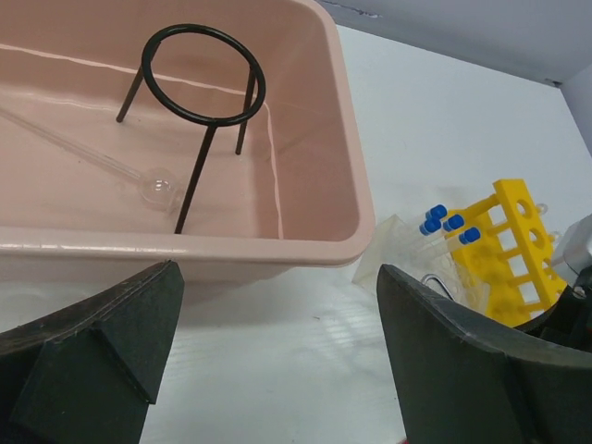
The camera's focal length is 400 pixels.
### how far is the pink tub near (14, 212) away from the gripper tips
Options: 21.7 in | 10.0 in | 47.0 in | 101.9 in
10.0 in

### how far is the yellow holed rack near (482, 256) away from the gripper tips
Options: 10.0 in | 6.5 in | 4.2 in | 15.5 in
15.5 in

